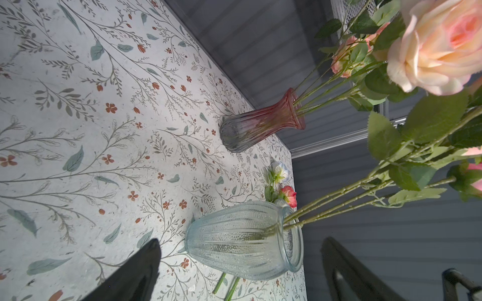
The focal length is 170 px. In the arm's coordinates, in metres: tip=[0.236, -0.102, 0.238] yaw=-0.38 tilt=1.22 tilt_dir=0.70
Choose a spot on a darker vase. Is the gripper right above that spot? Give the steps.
Darker vase: at (246, 129)
Spot straight below the gripper: (95, 251)
Offset right in the picture ≈ 0.213 m
Offset up in the picture ≈ 0.260 m
Picture right, in the arm's axes = (cos(yaw), sin(yaw)) = (cos(-0.38), sin(-0.38)) = (0.929, -0.371)
Picture up, in the arm's axes = (-sin(yaw), cos(yaw)) = (0.371, 0.929)
Move = offset right × picture right + offset up × picture up = 0.213 × (0.929, -0.371) + 0.260 × (0.371, 0.929) = (0.294, 0.163) m
New position = tip + move = (0.236, -0.102) + (0.294, 0.163) = (0.530, 0.061) m
Distance to move = √(0.294² + 0.163²) = 0.336 m
Lined up (within 0.02 m)? 0.336 ≥ 0.02, so no
